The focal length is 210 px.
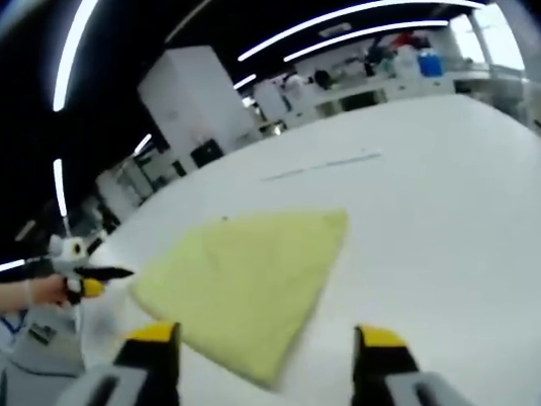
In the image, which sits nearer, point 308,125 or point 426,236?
point 426,236

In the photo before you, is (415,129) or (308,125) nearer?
(415,129)

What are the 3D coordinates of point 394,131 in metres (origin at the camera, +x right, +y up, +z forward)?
(0.300, 0.181, 0.431)

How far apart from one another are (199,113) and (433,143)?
112.12 inches

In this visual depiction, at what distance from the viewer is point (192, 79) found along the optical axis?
2.481m

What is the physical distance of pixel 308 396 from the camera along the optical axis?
0.096 metres

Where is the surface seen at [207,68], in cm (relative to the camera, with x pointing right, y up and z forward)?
(-93.5, 212.8, 272.3)

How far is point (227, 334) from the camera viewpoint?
0.168 metres

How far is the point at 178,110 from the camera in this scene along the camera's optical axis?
2.670m

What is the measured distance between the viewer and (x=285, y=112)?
2.345 metres

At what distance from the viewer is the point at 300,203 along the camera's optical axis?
33.4 centimetres

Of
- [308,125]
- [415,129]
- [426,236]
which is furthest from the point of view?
[308,125]

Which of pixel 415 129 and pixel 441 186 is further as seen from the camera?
pixel 415 129

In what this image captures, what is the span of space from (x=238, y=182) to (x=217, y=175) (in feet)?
0.901

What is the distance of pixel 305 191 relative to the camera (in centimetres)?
36.1

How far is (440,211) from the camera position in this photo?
0.585 feet

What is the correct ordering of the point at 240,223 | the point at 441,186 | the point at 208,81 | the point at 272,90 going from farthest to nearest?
the point at 208,81 > the point at 272,90 > the point at 240,223 > the point at 441,186

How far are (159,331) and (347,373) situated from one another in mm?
121

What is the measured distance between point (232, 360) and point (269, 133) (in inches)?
123.74

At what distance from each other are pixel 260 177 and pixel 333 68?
605.1cm

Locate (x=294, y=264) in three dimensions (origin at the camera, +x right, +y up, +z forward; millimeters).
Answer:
(25, -63, 211)

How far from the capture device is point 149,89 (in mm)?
2590

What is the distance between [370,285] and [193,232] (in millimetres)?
367
